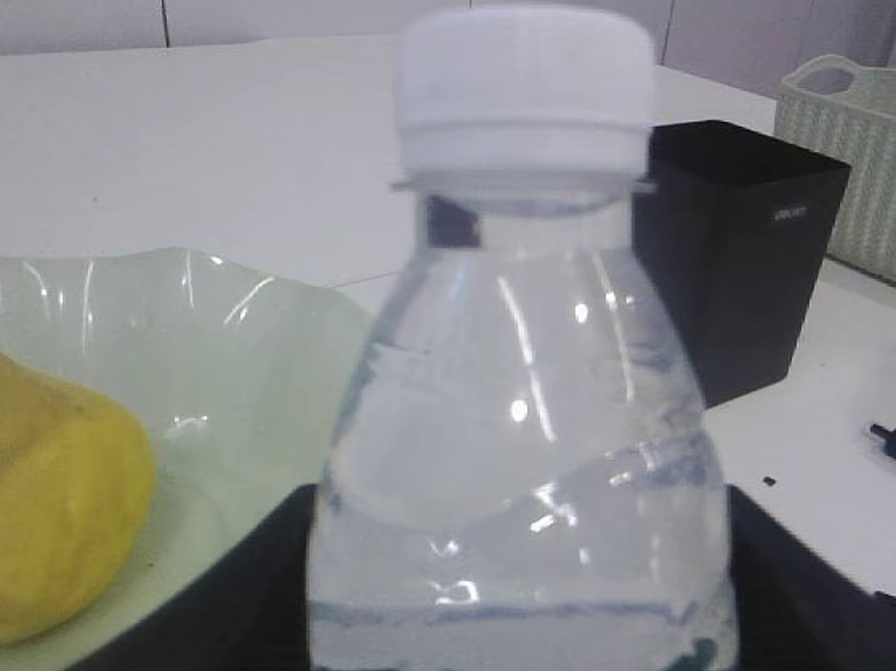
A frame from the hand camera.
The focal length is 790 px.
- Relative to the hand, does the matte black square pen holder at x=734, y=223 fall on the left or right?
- right
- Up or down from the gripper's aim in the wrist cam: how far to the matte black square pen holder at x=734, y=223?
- up by 9mm
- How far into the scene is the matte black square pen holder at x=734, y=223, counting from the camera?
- 285mm
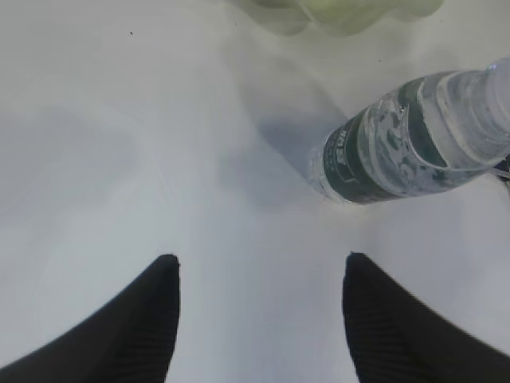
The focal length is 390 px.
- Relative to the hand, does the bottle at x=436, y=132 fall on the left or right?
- right
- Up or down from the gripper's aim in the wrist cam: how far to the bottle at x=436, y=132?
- up by 31mm
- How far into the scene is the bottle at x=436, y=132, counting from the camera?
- 170mm
